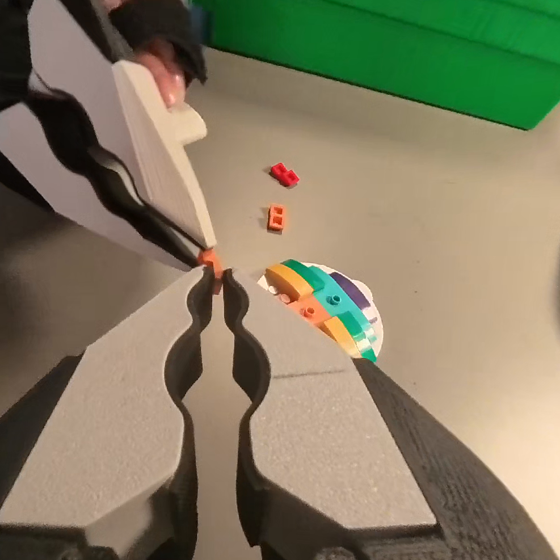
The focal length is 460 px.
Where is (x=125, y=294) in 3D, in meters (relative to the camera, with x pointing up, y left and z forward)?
(-0.008, 0.070, 0.195)

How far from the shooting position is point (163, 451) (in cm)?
7.1

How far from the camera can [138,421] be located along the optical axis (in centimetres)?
7.7

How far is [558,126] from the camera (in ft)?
1.398

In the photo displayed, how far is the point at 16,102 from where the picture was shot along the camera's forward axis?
177mm

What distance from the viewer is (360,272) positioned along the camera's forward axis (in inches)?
9.75

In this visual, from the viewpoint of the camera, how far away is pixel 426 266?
0.870 ft

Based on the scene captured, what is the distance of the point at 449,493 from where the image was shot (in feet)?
0.231

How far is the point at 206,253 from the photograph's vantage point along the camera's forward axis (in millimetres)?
157

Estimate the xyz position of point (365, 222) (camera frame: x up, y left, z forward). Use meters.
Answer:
(0.031, -0.046, 0.276)

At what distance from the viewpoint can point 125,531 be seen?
6.1 centimetres
